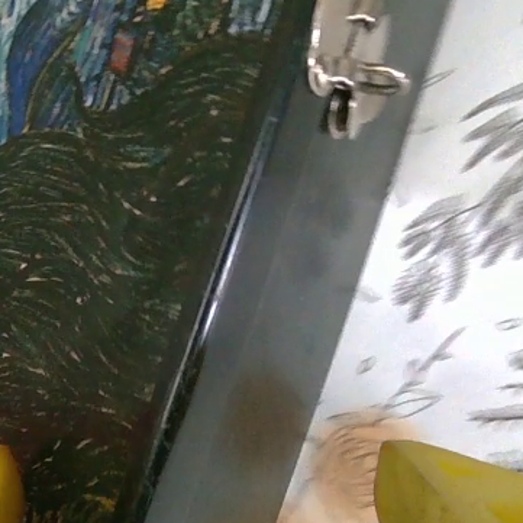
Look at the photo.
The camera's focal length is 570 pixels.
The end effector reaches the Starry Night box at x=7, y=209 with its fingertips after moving 35 millimeters to the left, 36 millimeters up and 28 millimeters forward.
